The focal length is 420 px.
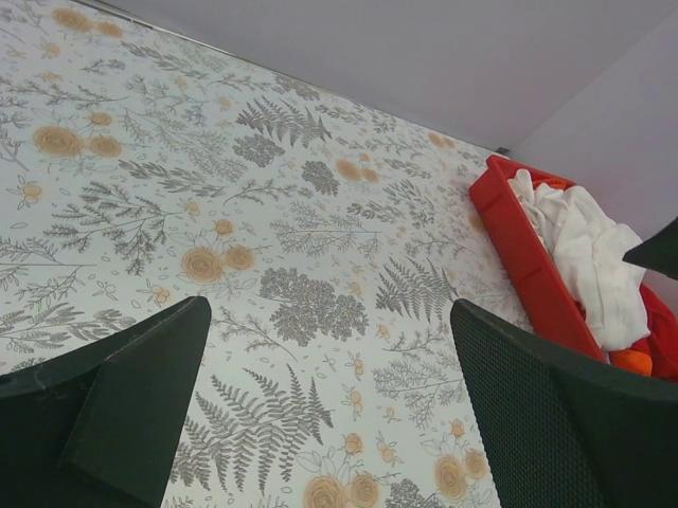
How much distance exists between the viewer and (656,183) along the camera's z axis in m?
0.75

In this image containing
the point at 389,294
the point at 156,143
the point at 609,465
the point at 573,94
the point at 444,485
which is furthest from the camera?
the point at 573,94

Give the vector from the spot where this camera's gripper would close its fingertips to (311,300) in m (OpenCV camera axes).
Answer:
(-0.019, 0.027, 0.299)

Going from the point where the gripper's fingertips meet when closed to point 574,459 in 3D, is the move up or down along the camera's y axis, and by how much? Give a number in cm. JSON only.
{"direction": "down", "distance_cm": 1.8}

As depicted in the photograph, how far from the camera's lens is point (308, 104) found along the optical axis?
0.65 meters

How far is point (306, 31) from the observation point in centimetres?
64.6

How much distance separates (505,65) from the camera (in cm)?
77.7

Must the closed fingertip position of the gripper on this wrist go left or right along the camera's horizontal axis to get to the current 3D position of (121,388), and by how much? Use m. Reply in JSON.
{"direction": "left", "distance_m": 0.044}

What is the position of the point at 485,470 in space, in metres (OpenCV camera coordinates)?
(0.167, 0.229, 0.443)

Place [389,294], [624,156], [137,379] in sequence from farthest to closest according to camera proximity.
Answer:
[624,156], [389,294], [137,379]

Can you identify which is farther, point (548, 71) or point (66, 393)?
point (548, 71)

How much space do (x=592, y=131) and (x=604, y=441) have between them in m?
0.97

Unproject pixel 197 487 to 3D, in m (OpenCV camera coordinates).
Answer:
(-0.098, 0.169, 0.302)

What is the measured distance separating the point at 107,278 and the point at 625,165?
90.3cm

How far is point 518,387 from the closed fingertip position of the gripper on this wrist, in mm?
71

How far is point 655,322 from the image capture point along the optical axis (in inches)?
27.50

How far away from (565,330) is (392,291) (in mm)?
267

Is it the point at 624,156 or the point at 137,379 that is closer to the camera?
the point at 137,379

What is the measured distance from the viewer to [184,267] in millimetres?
393

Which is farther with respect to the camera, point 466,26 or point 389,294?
point 466,26

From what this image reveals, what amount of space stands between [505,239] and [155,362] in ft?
2.18

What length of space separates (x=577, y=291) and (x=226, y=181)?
508 mm

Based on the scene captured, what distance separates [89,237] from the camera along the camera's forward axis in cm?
36.1

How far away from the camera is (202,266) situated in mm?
403

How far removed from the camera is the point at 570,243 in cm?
64.0

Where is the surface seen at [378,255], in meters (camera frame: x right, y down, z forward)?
(0.063, -0.003, 0.543)

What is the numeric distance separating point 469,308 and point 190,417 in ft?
0.89
